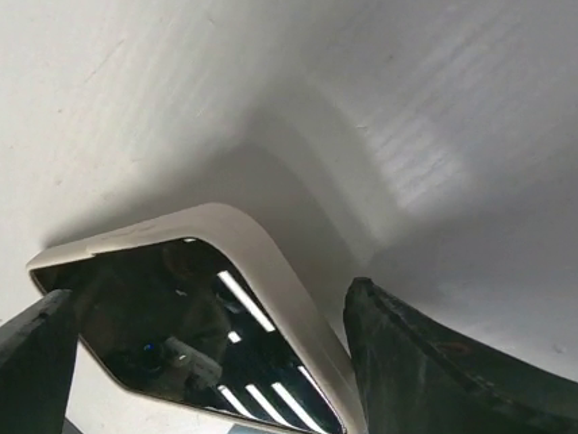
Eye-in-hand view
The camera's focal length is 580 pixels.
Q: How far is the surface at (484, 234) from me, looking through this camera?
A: roughly 12.1 cm
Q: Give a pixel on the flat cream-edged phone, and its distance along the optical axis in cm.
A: (168, 311), 16.6 cm
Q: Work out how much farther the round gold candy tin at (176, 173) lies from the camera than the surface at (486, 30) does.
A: I don't see any round gold candy tin in this image.
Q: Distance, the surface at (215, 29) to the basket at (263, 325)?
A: This photo doesn't show any basket.
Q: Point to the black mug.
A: No black mug in view, so I can't say.
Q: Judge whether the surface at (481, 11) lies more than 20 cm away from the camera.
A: no
